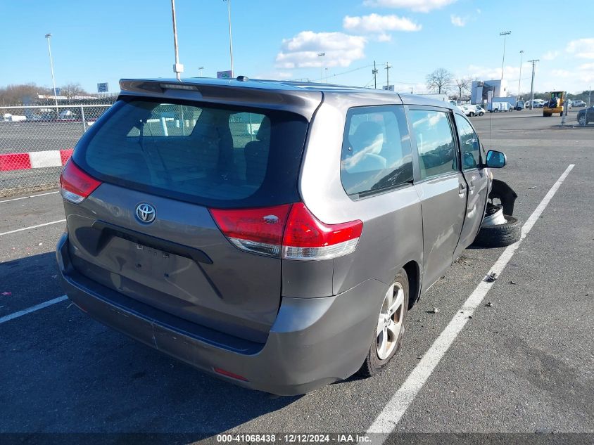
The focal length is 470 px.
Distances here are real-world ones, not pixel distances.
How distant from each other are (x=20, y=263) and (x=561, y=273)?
19.5 feet

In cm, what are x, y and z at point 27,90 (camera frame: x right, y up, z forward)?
(-3970, 1952, 6996)

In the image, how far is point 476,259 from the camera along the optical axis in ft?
18.5

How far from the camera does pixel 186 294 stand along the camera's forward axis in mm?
2506

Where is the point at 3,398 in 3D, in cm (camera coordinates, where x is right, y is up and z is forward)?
(-183, -110, 295)

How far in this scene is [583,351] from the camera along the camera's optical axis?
3540 millimetres

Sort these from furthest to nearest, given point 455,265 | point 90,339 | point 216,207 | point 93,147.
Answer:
point 455,265, point 90,339, point 93,147, point 216,207

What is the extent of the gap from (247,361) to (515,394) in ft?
6.00

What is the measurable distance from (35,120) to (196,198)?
42.4 feet

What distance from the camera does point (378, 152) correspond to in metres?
2.94

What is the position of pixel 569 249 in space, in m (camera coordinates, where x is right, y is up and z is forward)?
(3.40, -0.33, 5.93)

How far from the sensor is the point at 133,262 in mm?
2672

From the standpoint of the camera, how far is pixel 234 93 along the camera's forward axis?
2502mm

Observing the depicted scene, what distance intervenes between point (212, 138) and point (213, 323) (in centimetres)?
99

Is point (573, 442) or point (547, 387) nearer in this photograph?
point (573, 442)

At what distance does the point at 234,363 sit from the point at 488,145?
806 inches

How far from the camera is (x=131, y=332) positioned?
2690 millimetres

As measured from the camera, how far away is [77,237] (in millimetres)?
2987

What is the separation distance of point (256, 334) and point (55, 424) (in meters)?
1.38

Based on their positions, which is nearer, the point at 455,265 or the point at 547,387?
the point at 547,387

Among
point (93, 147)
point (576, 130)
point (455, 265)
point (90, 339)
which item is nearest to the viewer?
point (93, 147)

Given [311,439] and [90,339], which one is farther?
[90,339]

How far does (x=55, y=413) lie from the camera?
9.22ft
